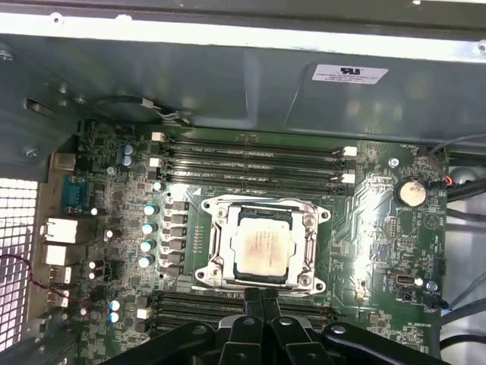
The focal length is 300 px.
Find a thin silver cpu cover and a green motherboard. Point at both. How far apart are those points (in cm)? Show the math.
Thin silver cpu cover: at (263, 207), depth ≈ 23.9 cm
Green motherboard: at (364, 250), depth ≈ 23.7 cm
Gap across the image ≈ 8.7 cm
Depth gap = 23.9 - 23.7 = 0.2 cm
Distance = sqrt(gap across the image^2 + depth gap^2) = sqrt(8.7^2 + 0.2^2) = 8.7 cm
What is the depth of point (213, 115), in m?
0.23
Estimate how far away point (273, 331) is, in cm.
10.9
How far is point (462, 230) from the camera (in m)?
0.25
